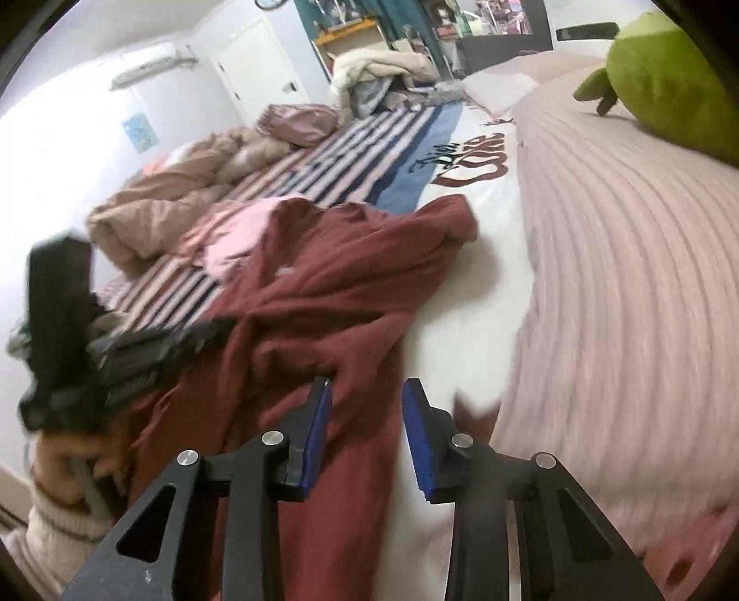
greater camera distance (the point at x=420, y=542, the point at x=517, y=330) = the point at x=517, y=330
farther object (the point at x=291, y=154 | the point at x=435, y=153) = the point at x=291, y=154
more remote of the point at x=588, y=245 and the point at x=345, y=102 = the point at x=345, y=102
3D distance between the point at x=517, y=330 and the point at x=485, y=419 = 6cm
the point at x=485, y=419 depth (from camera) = 13cm
